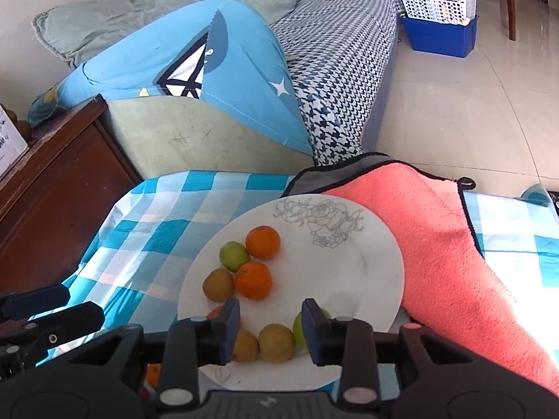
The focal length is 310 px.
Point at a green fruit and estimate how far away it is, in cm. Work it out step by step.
Pixel: (233, 255)
Opposite edges: (222, 264), (244, 247)
Size in pixels = sqrt((244 - 222)^2 + (264 - 247)^2) = 28 px
Physical size ≈ 2.6 cm
Depth = focal length * physical size / size in pixels = 310 * 2.6 / 28 = 28.8 cm
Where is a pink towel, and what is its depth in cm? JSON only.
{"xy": [454, 293], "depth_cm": 18.9}
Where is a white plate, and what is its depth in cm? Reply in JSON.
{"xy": [340, 257], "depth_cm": 26.9}
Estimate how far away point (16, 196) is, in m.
0.314
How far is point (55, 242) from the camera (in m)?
0.391
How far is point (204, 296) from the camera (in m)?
0.288
